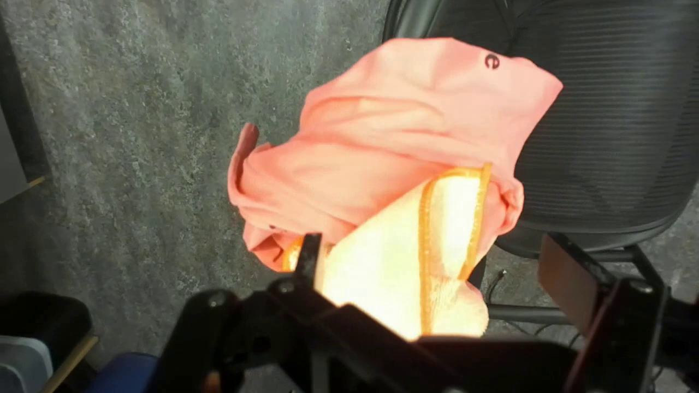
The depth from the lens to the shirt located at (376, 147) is 9 inches.
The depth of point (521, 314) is 26 inches.
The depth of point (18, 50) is 50 inches.
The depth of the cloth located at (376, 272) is 9 inches.
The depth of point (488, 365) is 3 inches.
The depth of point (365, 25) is 44 inches.
